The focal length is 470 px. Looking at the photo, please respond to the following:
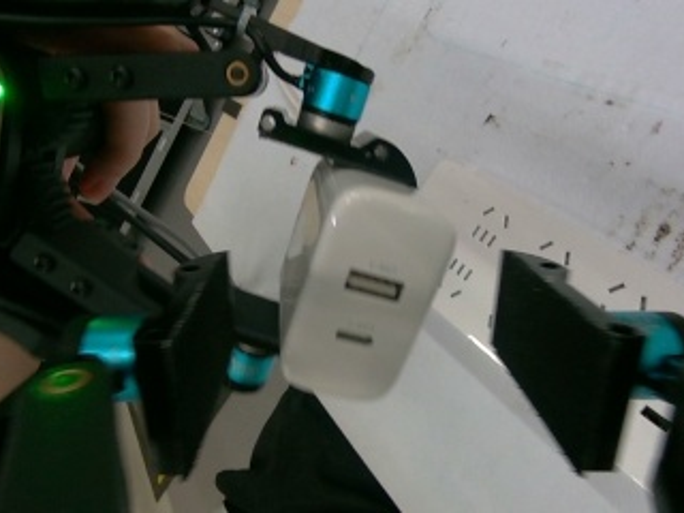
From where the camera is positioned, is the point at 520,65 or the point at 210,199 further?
the point at 210,199

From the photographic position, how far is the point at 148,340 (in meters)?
0.069

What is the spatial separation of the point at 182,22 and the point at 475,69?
11.46 inches

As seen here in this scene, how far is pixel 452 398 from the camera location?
315 millimetres

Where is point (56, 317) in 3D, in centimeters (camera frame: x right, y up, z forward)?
(-8.2, -1.8, 12.9)

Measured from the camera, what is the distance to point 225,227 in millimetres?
533

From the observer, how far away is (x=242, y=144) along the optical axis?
542mm

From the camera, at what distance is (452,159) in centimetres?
35.3

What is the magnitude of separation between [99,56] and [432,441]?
0.297 metres

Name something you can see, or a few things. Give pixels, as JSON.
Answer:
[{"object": "charger", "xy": [360, 306]}]

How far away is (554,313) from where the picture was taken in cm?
8.7

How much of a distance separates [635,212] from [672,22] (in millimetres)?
113

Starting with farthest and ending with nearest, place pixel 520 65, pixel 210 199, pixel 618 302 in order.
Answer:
1. pixel 210 199
2. pixel 520 65
3. pixel 618 302

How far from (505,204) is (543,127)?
0.219 feet

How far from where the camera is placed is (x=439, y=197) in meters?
0.320

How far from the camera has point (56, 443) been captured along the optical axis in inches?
2.04

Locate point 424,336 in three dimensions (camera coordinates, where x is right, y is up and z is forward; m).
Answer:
(0.059, -0.058, 0.339)

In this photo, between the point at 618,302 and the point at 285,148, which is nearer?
the point at 618,302
